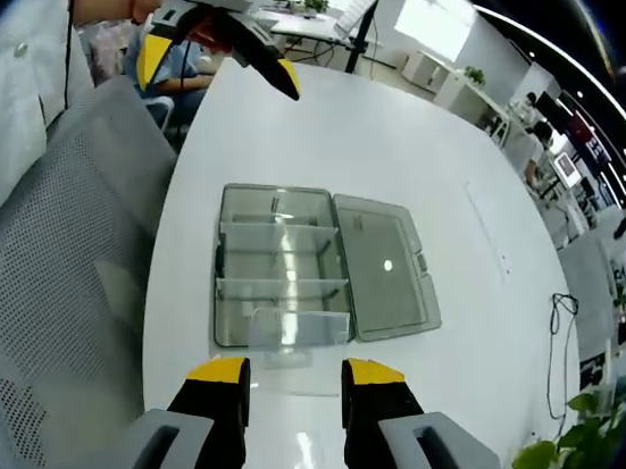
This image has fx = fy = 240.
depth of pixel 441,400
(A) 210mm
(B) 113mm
A
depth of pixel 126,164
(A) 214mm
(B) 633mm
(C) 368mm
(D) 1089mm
A
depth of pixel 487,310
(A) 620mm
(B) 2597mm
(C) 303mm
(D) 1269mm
C
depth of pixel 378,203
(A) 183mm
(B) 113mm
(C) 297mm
C
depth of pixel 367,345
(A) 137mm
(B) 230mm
B
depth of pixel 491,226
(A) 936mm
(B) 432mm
B
